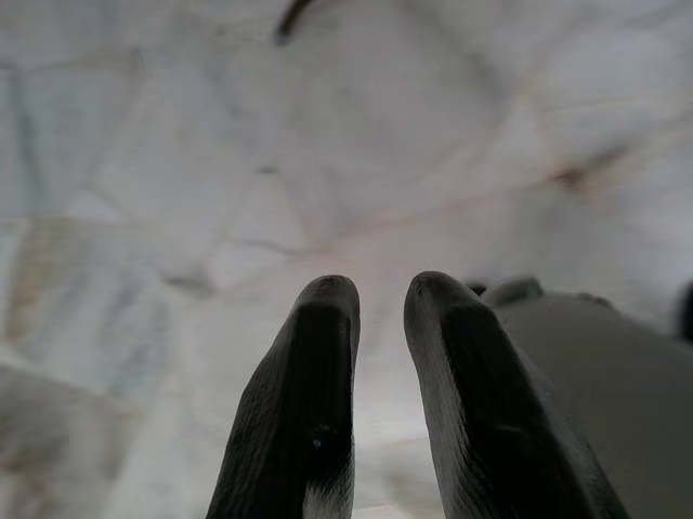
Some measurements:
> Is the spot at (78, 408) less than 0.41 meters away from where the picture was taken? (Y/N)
N
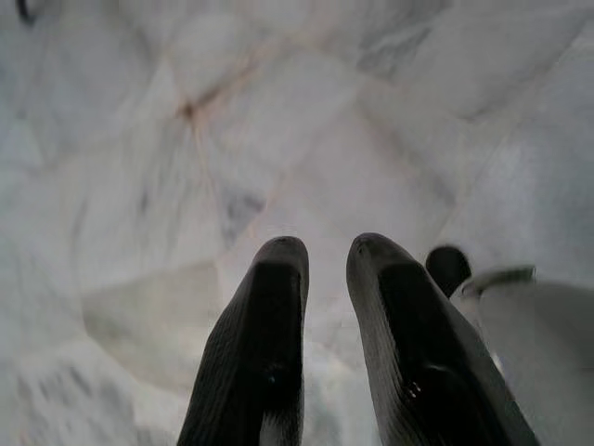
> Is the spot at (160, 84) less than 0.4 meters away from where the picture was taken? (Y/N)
N
